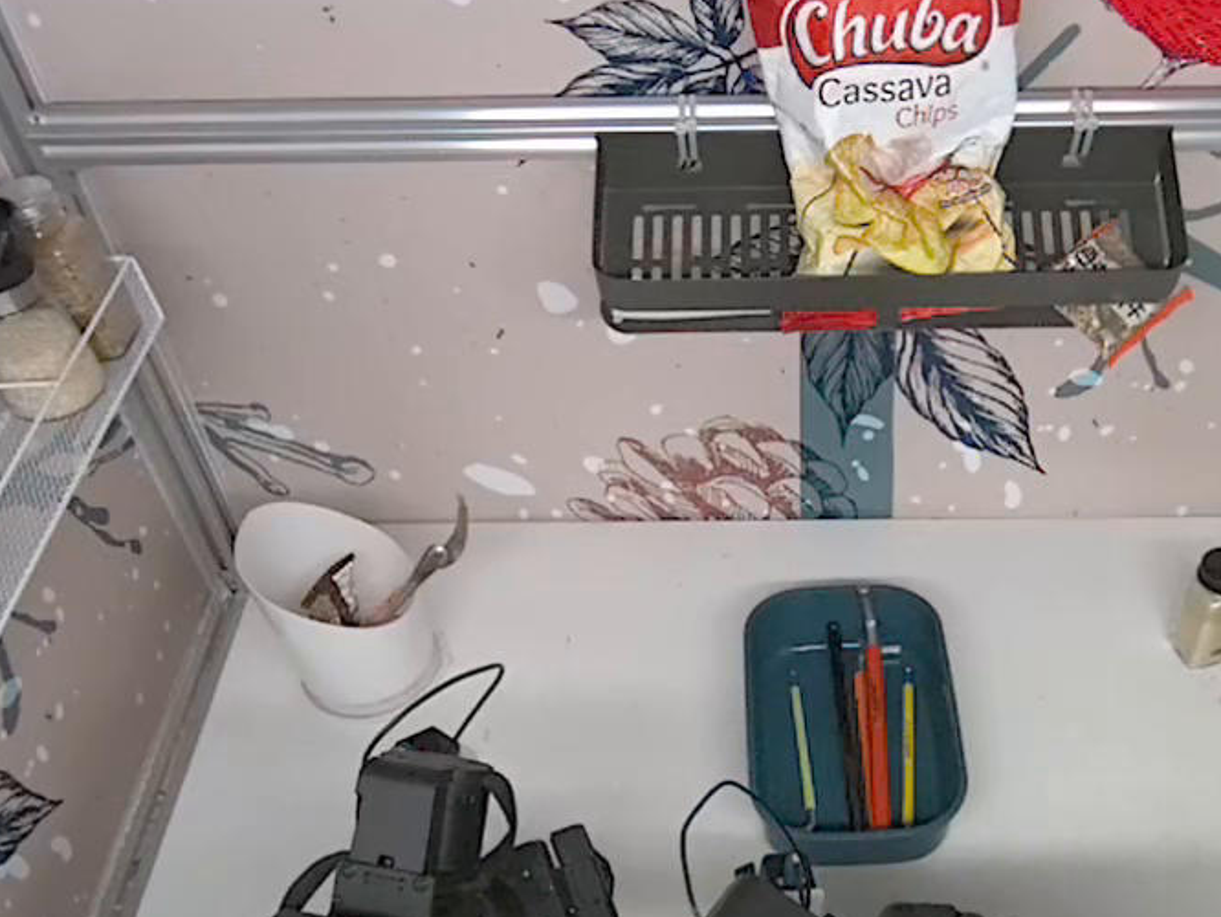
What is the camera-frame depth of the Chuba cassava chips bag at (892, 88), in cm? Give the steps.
Edges: (769, 88), (1014, 88)
Real size ≈ 15.7 cm
Apparent size = 1014 - 769 = 245 px
Focal length ≈ 1330 px
Depth = focal length * real size / apparent size = 1330 * 15.7 / 245 = 85.2 cm
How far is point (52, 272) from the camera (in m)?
0.859
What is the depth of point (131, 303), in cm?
93.2
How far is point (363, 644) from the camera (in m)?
1.071
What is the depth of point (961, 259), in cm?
89.7
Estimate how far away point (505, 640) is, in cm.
116.8
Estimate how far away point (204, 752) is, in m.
1.104
